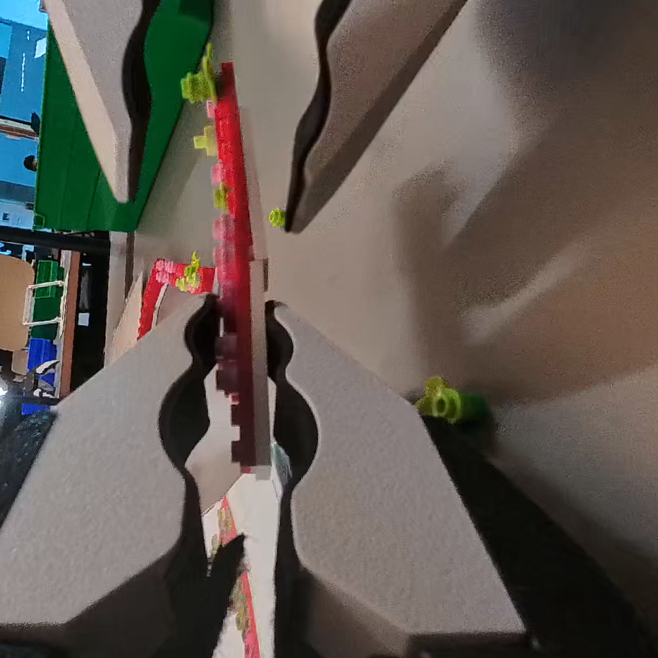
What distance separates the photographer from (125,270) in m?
0.632

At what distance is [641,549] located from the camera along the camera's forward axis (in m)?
0.097

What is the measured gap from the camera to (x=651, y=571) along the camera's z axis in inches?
3.77

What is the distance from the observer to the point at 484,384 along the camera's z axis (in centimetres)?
13.1

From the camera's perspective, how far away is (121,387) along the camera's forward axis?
9.6 cm

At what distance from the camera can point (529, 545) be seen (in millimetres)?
78

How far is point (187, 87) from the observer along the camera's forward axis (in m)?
0.158
